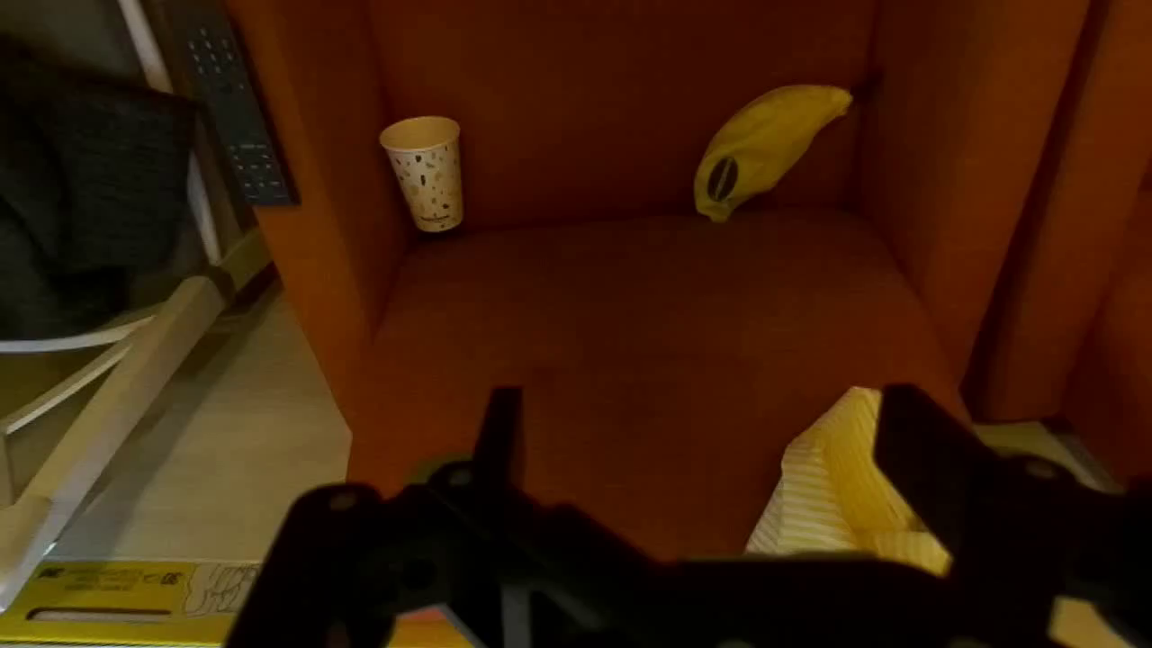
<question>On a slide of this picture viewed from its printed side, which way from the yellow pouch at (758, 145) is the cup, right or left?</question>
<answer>left</answer>
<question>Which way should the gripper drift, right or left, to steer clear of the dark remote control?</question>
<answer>right</answer>
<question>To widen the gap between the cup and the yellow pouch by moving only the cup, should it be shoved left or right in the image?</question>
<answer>left</answer>
